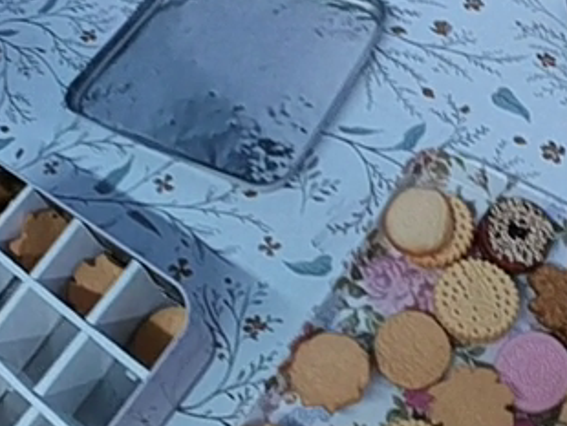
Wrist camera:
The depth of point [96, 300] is 0.334 meters.
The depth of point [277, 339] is 0.340 meters.
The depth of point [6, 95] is 0.453 meters.
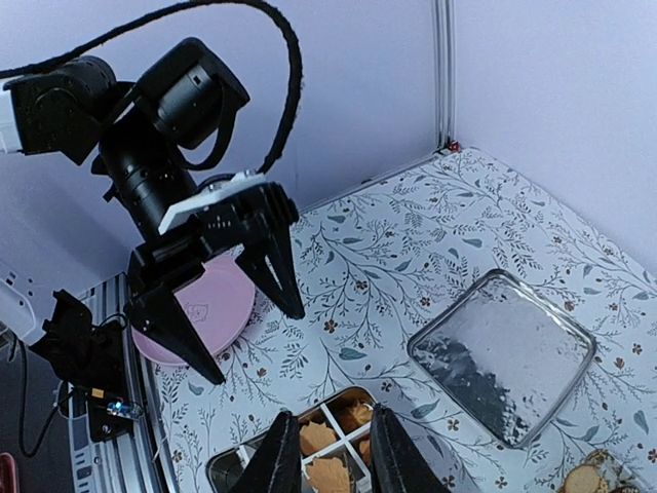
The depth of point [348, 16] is 0.499 meters.
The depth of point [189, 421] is 0.362 meters.
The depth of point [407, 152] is 0.733 meters.
